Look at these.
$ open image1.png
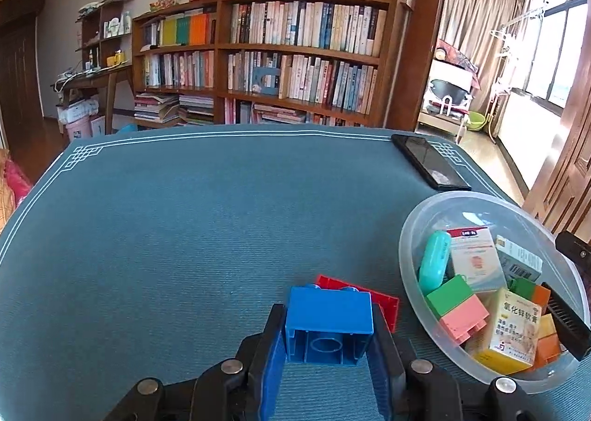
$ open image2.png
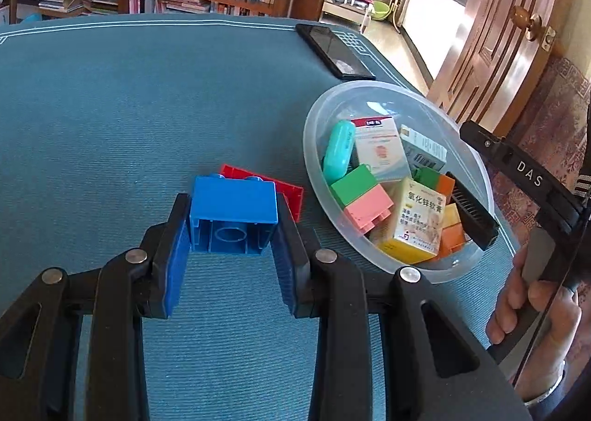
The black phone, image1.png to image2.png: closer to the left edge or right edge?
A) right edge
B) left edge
B) left edge
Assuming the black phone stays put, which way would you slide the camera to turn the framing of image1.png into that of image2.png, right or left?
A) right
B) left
A) right
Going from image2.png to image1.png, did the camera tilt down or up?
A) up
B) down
A) up
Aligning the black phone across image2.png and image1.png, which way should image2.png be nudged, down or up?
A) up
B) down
B) down
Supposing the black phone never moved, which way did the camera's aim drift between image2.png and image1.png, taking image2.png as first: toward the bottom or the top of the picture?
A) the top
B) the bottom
A) the top
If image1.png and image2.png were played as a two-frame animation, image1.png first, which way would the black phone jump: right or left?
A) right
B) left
B) left
